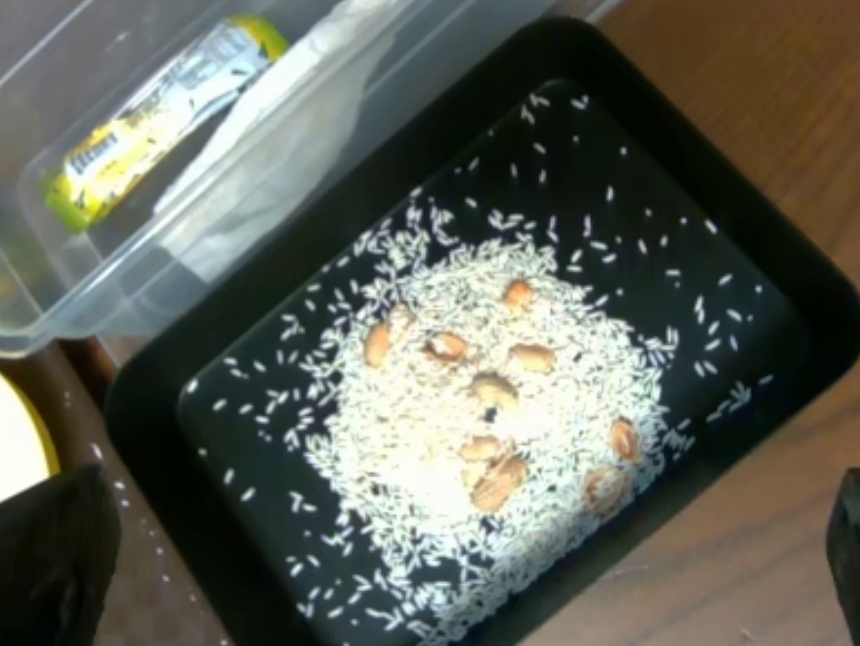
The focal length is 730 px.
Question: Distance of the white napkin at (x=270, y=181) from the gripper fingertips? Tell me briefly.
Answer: Looks like 23.6 cm.

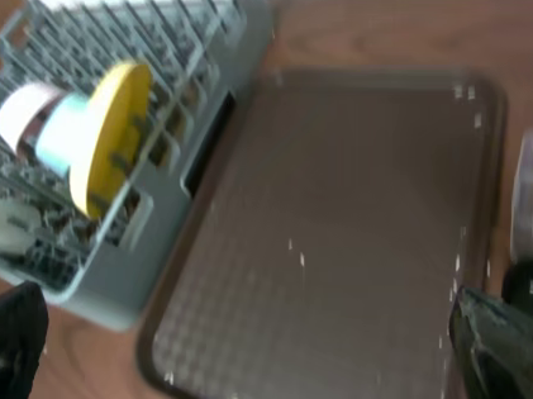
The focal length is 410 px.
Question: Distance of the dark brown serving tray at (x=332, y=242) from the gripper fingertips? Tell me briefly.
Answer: Looks like 33.0 cm.

